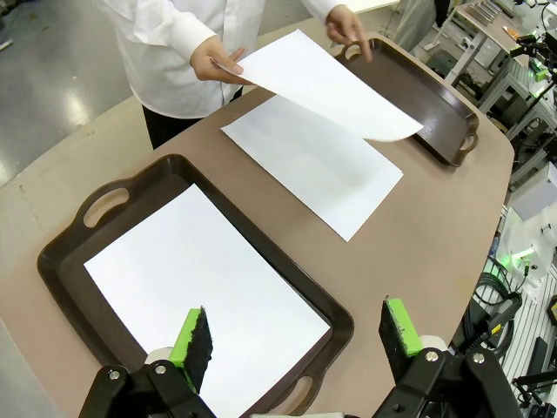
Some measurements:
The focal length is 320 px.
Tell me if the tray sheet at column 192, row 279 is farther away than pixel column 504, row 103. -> no
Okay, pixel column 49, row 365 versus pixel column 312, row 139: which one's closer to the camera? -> pixel column 49, row 365
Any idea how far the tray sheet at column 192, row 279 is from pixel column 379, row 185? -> 14.6 inches
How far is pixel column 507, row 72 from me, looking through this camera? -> 61.5 inches
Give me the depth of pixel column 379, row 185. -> 22.4 inches
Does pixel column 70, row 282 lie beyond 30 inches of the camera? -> no
